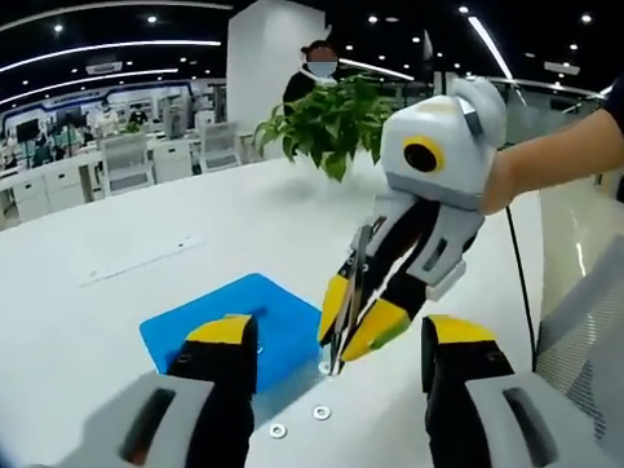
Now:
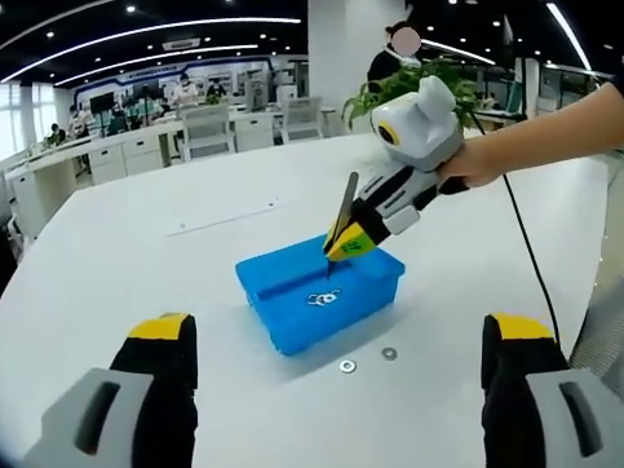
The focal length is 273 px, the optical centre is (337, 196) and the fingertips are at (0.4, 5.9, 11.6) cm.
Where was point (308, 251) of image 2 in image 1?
[222, 300]
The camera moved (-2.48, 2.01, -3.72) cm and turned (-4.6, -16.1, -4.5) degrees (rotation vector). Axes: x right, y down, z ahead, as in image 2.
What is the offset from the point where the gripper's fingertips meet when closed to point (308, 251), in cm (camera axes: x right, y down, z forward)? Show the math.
Match in image 1: (222, 300)
Lens distortion: too large to triangulate
Depth by eye ≈ 35.7 cm
Right of the camera ≈ -3.9 cm
Down from the camera ≈ 7.3 cm
Offset = (right, down, depth) − fingertips = (-3.9, 7.3, 35.7) − (0.4, 5.9, 11.6) = (-4.3, 1.4, 24.1) cm
If I closed now, would that point be between the fingertips? no
